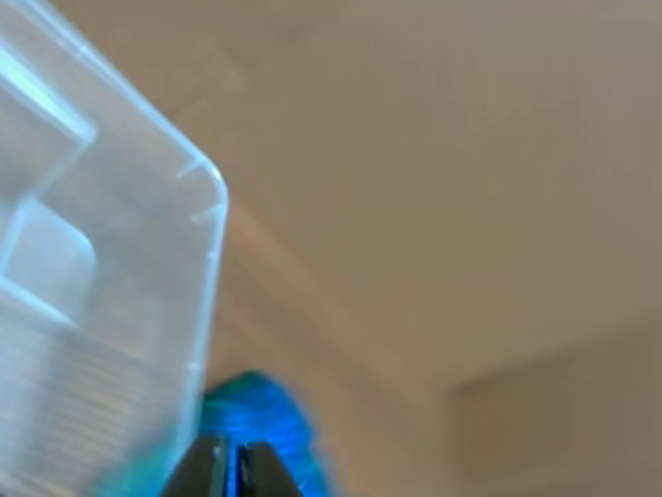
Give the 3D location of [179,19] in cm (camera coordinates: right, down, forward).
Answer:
(-13.8, -20.8, 53.0)

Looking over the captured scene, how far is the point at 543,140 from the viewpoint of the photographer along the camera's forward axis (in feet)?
2.178

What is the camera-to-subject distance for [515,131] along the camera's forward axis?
65.3 centimetres

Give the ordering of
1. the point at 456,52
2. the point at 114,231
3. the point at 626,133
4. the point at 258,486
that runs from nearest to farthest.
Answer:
the point at 258,486 < the point at 114,231 < the point at 456,52 < the point at 626,133

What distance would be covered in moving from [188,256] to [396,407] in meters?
0.511

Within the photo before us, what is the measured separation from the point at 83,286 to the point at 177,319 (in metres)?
0.106

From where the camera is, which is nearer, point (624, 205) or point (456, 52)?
point (456, 52)

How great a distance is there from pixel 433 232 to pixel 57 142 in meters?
0.504

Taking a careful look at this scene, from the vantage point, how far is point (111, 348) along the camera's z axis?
0.405 m

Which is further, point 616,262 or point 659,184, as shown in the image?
point 616,262

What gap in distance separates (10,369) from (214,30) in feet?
1.139

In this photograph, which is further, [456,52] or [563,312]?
[563,312]

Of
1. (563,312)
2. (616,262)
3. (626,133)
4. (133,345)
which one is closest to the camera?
(133,345)

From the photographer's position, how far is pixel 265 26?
0.543 meters

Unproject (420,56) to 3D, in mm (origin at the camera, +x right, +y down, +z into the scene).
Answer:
(81, -180, 580)

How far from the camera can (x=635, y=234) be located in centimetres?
78.3

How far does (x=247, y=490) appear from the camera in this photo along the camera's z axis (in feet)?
0.243

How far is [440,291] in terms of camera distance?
2.795ft

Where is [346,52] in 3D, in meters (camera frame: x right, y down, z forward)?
(0.012, -0.183, 0.570)

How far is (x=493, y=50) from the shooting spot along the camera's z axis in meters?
0.582

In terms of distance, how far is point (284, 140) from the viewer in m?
0.644

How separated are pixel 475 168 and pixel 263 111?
0.795ft

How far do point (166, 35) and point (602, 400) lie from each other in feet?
2.613
